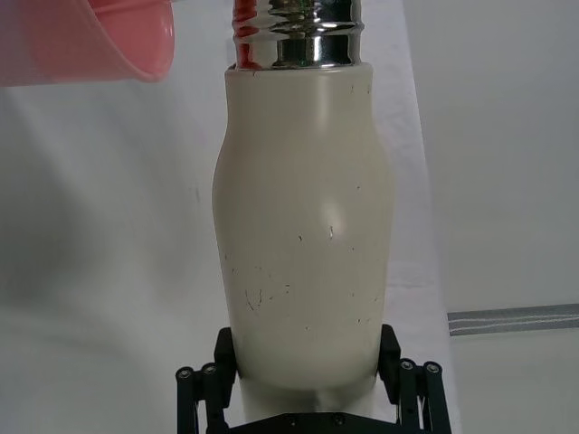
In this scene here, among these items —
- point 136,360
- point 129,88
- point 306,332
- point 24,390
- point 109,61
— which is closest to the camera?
point 109,61

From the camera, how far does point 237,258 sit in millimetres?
120

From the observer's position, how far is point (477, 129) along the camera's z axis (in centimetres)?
67.1

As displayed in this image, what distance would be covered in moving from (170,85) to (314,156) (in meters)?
0.296

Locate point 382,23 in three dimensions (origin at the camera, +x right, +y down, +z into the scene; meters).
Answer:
(0.146, -0.327, 0.579)

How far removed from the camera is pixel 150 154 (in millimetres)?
290

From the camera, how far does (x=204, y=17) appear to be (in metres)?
0.472

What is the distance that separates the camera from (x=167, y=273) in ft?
0.967

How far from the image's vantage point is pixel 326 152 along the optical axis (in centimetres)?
10.2

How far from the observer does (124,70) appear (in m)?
0.103

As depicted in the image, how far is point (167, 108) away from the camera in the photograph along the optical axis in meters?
0.331

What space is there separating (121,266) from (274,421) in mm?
160

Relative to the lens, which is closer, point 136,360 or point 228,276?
point 228,276

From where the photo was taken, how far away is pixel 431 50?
68.7cm

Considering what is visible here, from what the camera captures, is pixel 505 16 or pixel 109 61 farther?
pixel 505 16

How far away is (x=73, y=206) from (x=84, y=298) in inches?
2.03

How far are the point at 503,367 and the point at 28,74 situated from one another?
787 mm

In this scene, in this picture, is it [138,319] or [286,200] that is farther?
[138,319]

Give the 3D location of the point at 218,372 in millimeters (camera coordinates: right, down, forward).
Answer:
(-30, 61, 145)

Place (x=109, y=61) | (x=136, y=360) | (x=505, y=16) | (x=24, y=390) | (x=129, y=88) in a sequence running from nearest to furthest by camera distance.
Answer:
1. (x=109, y=61)
2. (x=24, y=390)
3. (x=136, y=360)
4. (x=129, y=88)
5. (x=505, y=16)

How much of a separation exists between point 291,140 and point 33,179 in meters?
0.145

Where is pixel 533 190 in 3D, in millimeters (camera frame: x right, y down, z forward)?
(447, -60, 656)
